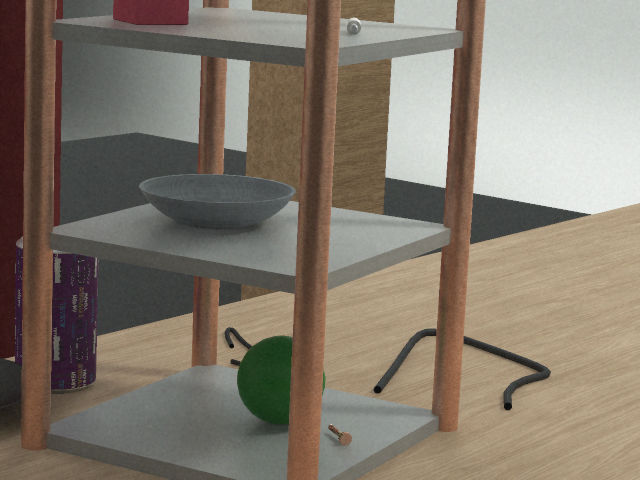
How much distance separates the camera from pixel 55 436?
1.249 m

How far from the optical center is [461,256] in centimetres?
130.7

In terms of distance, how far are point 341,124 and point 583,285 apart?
102.25 inches

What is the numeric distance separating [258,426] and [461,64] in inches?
12.23

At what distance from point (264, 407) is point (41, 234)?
0.209 m

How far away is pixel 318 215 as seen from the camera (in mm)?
1100

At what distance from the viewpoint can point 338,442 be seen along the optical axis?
1.262 metres

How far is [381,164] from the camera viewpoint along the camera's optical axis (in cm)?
457.4

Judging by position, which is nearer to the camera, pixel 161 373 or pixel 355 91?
pixel 161 373

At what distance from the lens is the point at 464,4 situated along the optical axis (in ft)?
4.159

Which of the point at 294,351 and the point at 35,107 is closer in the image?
the point at 294,351

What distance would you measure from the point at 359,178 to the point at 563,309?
9.136 feet

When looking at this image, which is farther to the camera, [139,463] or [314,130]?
[139,463]

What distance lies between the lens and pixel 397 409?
1.346 metres

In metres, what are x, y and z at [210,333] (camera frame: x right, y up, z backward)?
(-0.092, -0.078, -1.435)

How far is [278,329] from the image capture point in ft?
5.282

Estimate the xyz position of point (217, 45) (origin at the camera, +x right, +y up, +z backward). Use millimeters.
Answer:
(-67, 128, -1127)

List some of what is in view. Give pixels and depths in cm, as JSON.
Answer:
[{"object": "bowl", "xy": [217, 193], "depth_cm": 132.8}]
